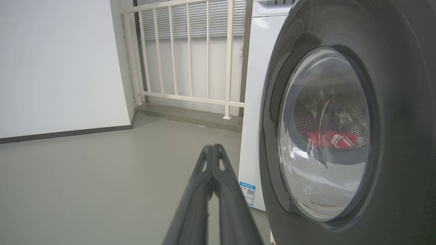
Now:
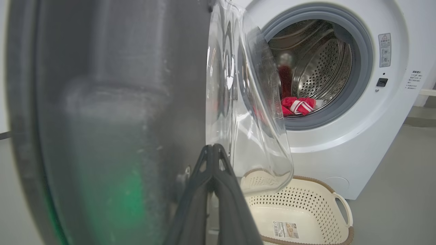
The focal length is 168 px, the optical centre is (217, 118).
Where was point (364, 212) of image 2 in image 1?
out of view
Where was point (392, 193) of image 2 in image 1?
out of view
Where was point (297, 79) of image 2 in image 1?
[339, 114]
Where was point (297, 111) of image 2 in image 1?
[337, 145]
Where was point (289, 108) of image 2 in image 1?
[330, 141]
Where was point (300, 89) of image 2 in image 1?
[342, 124]
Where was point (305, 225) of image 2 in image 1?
out of view
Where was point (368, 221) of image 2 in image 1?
out of view
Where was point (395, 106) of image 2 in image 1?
out of view
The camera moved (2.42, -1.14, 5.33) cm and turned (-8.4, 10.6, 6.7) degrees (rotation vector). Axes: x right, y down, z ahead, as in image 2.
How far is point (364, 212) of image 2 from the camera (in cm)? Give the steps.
In image 1: out of view, so can't triangulate
Depth ≈ 54.8 cm
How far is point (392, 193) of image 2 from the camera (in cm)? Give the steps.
In image 1: out of view, so can't triangulate
Depth ≈ 61.1 cm
